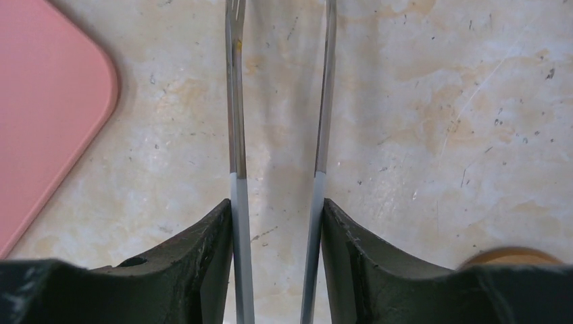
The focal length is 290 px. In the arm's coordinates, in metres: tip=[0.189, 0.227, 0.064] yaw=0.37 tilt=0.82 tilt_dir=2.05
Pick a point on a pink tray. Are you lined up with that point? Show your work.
Pink tray: at (58, 79)
Going straight down, the gripper lands at: (289, 190)
Error right in the picture ≈ -0.164 m
Error up in the picture ≈ 0.077 m
Picture right, in the arm's axes = (cos(yaw), sin(yaw)) = (cos(0.37), sin(0.37)) = (0.932, 0.362)
Picture up, in the arm's axes = (-sin(yaw), cos(yaw)) = (-0.362, 0.932)
Move = error right × picture right + error up × picture up = -0.164 × (0.932, 0.362) + 0.077 × (-0.362, 0.932) = (-0.181, 0.012) m
Target = tip + move = (0.189, 0.227) + (-0.181, 0.012) = (0.008, 0.239) m
Length of the move = √((-0.181)² + 0.012²) = 0.181 m
Lined up (within 0.02 m)? 0.181 ≥ 0.02, so no
